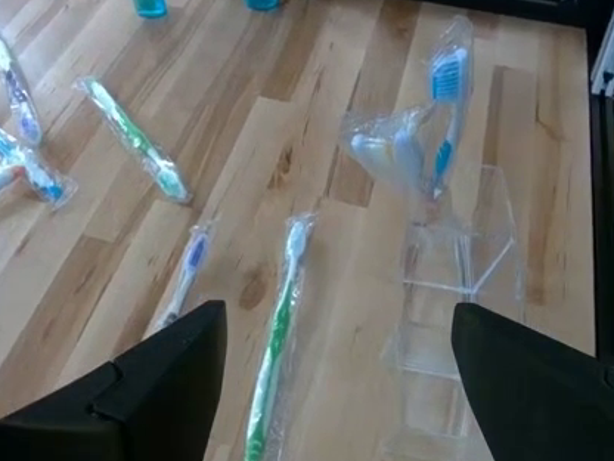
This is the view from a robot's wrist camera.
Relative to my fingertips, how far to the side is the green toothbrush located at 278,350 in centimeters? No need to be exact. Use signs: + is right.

-2

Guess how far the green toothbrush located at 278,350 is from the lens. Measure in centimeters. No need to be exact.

34

